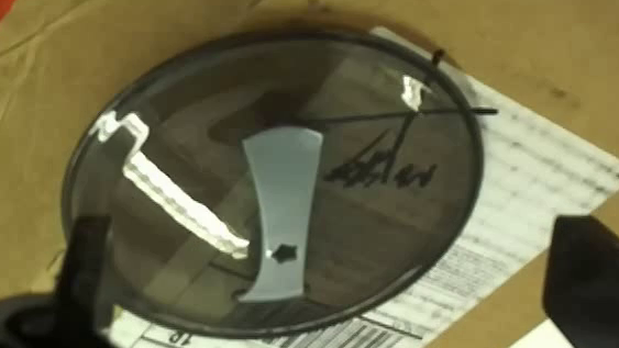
closer to camera (the spot at pixel (x=586, y=206) vs the lid located at (x=274, y=182)): the lid located at (x=274, y=182)
the cardboard box located at (x=562, y=6) observed depth: 0.205 meters
Distance (the white label located at (x=535, y=191), the cardboard box located at (x=562, y=6)): 0.059 meters
the spot at pixel (x=199, y=19) vs the spot at pixel (x=230, y=316) nearer camera: the spot at pixel (x=199, y=19)
the white label located at (x=535, y=191) depth estimate: 0.243 meters
